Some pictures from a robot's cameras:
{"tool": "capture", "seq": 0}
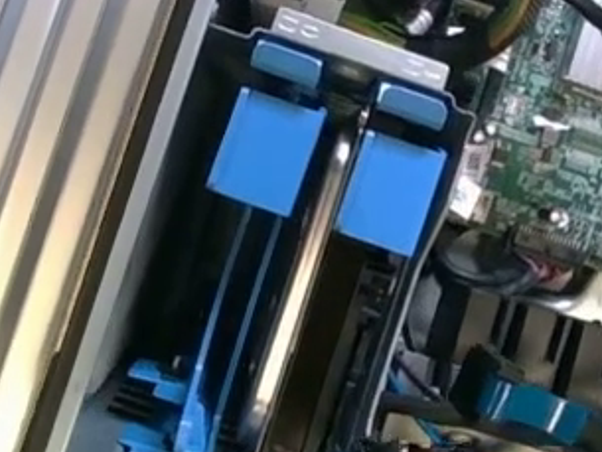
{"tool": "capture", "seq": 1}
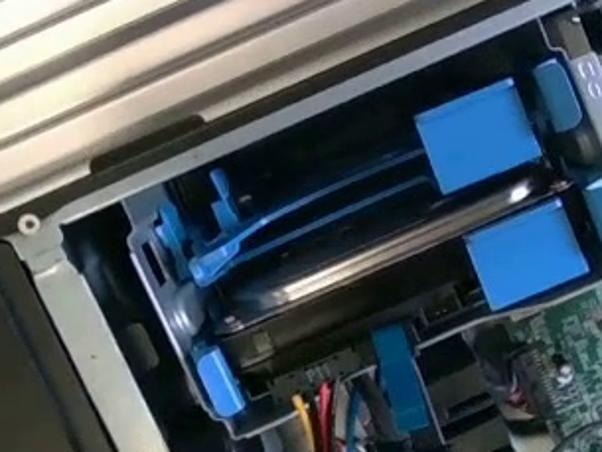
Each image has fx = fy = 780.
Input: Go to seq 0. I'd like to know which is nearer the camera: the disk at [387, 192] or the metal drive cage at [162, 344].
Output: The disk.
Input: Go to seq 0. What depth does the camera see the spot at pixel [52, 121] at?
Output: 34.4 centimetres.
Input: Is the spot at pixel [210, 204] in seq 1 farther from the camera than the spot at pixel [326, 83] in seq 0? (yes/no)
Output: Yes.
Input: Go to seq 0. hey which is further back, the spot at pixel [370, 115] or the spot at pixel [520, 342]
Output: The spot at pixel [520, 342].
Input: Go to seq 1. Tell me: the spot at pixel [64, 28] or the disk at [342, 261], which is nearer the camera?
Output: The disk at [342, 261].
